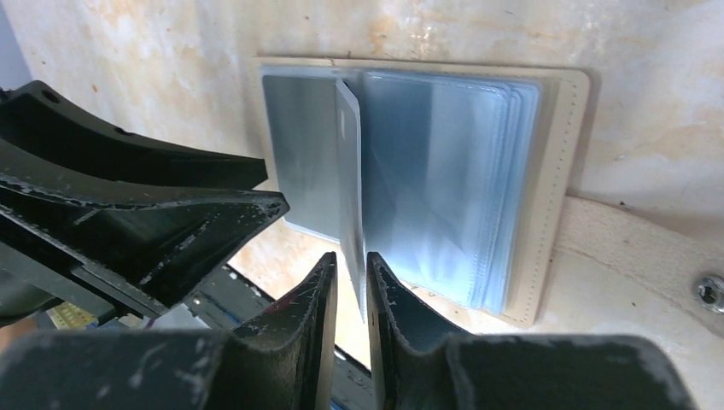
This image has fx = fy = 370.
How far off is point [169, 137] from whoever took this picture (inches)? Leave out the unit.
12

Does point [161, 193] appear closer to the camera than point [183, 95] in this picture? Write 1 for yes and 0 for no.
1

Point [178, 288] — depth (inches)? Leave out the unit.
7

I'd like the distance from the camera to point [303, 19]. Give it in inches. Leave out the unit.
7

